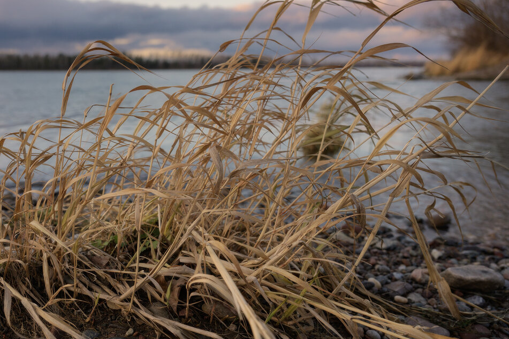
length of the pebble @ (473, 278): 0.130 m
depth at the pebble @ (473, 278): 0.955 m
